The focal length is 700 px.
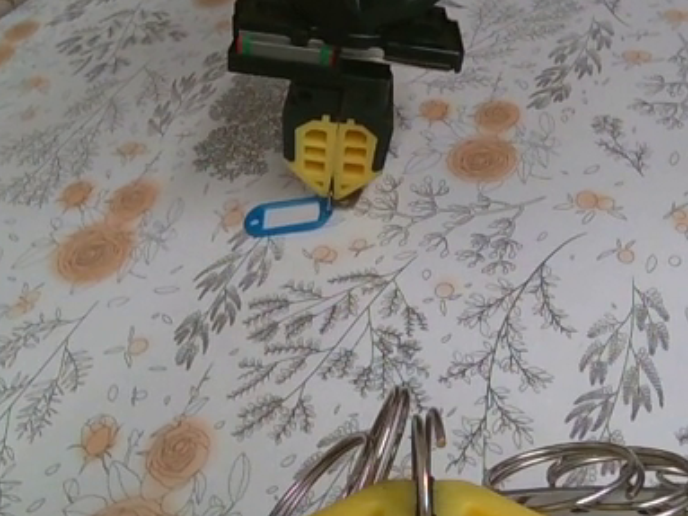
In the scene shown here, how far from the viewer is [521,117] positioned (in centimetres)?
41.0

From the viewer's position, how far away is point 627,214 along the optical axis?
1.130ft

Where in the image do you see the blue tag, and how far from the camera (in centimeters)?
[282, 216], 38.6 centimeters

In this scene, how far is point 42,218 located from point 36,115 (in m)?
0.114

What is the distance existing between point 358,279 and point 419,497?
266mm

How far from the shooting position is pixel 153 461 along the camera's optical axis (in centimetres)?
30.0

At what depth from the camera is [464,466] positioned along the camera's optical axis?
272 mm

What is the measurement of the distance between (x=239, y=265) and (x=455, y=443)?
150 mm

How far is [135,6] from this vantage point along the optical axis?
58.9 centimetres

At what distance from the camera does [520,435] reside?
276mm

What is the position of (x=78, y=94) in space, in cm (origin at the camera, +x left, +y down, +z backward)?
(18.6, -11.5, -51.0)

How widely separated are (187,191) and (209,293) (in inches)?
3.31

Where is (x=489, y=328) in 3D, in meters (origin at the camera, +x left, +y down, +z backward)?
(-0.066, 0.032, -0.314)

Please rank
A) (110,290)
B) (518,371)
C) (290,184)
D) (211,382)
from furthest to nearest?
(290,184), (110,290), (211,382), (518,371)

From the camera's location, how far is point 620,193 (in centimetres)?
35.5

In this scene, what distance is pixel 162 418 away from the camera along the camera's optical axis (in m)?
0.314

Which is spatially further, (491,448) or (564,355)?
(564,355)

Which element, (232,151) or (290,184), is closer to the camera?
(290,184)
